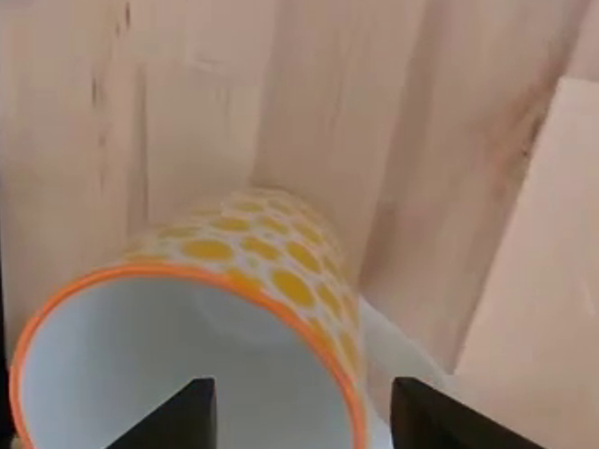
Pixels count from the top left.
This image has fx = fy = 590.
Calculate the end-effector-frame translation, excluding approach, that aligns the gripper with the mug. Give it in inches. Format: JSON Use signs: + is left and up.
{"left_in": 0.4, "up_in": 0.7}
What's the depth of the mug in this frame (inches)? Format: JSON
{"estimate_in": 4.9}
